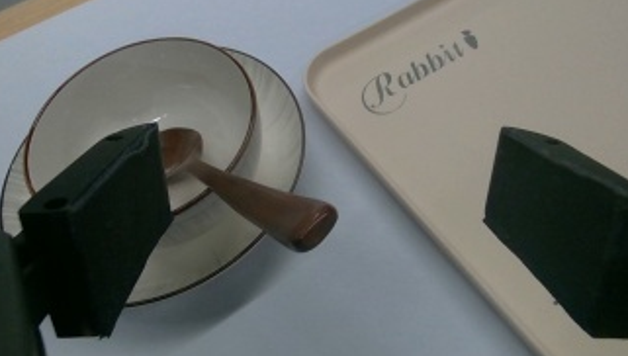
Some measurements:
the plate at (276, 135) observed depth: 10.2 in
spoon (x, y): (247, 190)
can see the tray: yes
